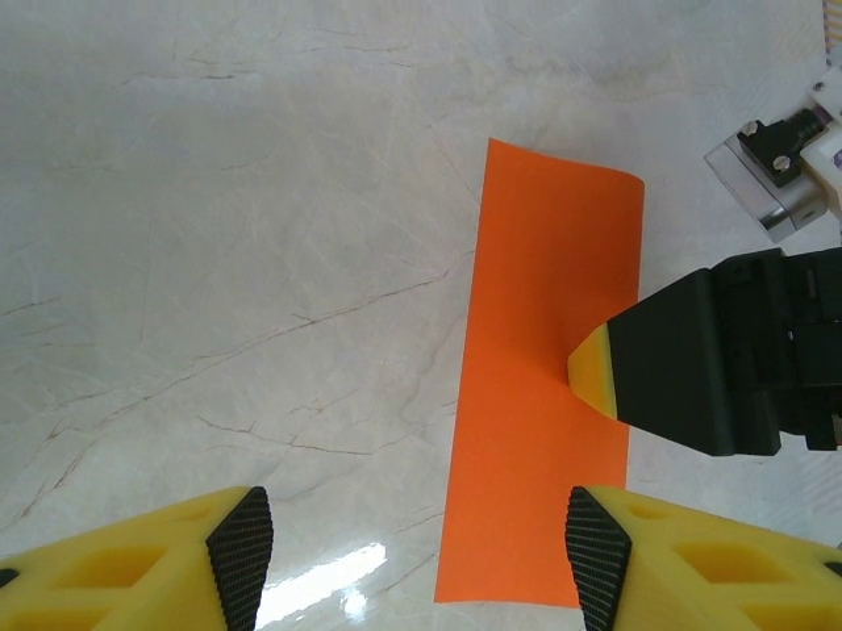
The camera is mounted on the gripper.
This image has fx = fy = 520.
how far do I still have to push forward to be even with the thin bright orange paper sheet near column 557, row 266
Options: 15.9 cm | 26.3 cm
15.9 cm
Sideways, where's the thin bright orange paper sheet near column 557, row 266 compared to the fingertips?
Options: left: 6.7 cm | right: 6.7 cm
right: 6.7 cm
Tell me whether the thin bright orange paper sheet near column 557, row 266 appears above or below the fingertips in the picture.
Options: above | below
above
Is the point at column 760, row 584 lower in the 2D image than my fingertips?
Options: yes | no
yes
